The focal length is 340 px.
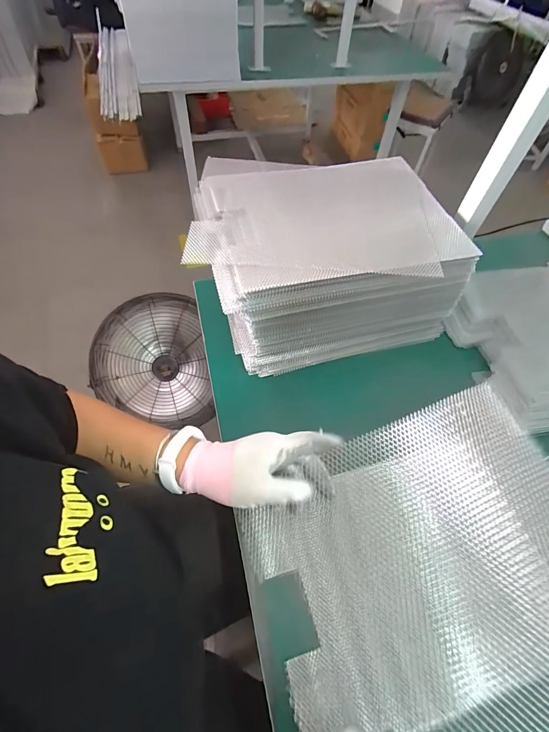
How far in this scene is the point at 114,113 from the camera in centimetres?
133.9

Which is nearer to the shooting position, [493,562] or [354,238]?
[493,562]

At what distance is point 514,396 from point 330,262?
34.7cm

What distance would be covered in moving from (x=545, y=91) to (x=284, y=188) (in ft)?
1.066

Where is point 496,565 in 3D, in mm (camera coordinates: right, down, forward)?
(213, 192, 325)

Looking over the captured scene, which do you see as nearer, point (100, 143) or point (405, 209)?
point (405, 209)

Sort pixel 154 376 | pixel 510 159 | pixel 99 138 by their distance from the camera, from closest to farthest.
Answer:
pixel 510 159, pixel 154 376, pixel 99 138

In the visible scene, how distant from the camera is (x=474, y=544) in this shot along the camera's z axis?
13.26 inches

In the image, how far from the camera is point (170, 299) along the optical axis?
3.423 ft

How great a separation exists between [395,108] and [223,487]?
5.997 ft

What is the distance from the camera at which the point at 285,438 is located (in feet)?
1.138

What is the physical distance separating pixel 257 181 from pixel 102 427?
0.419 metres

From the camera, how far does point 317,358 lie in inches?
21.59

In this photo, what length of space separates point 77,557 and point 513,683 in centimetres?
34.5

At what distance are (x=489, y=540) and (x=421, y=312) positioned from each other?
1.065 ft

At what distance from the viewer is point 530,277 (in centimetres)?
57.9

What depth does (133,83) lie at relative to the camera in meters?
1.292

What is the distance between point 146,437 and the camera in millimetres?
382

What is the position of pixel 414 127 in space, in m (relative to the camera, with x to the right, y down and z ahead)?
(0.647, -1.101, 1.556)

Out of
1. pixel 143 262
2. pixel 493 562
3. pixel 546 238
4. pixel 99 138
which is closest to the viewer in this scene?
pixel 493 562

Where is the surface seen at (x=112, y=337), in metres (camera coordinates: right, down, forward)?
(-0.482, -0.084, 1.004)

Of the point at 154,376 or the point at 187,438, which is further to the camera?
the point at 154,376

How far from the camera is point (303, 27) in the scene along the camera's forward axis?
1471 millimetres
